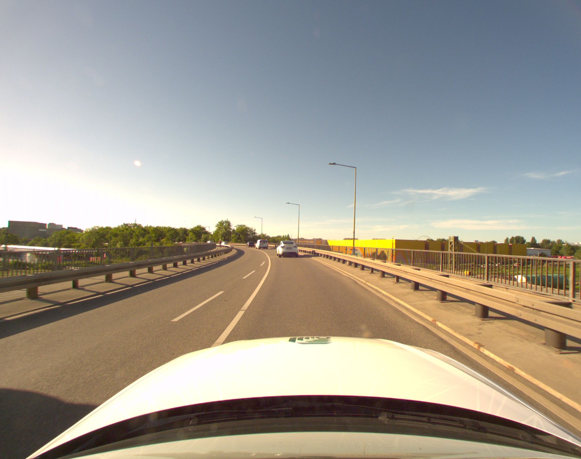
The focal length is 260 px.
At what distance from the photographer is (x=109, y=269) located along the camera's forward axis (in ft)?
31.0

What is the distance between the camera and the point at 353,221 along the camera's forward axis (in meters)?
23.9

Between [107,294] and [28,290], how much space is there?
15.8ft

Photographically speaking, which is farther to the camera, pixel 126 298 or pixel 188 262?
pixel 188 262

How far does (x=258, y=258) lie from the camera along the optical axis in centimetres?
2426

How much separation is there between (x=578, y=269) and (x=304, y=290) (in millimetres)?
6351

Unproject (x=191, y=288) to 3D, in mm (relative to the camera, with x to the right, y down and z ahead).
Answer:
(-3179, 1917, 8534)

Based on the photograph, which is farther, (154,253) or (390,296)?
(154,253)

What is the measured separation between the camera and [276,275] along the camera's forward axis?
11.2 metres

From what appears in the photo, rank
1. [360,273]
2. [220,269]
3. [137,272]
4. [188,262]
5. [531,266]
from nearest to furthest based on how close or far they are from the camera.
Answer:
[531,266]
[360,273]
[137,272]
[220,269]
[188,262]

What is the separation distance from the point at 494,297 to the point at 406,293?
284 centimetres

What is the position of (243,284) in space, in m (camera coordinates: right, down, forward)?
(-1.64, 1.94, 9.21)

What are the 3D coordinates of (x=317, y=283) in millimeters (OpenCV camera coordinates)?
(960, 1874, 8830)

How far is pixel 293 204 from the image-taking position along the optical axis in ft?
162

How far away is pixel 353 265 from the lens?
44.9ft

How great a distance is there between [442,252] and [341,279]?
4.42 metres

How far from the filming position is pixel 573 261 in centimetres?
524

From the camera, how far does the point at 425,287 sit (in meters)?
7.18

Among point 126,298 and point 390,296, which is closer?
point 390,296

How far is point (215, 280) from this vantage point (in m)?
10.4

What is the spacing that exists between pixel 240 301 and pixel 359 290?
3.45 metres

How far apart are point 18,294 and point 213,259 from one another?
731 inches

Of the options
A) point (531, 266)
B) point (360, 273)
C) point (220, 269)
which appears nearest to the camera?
point (531, 266)
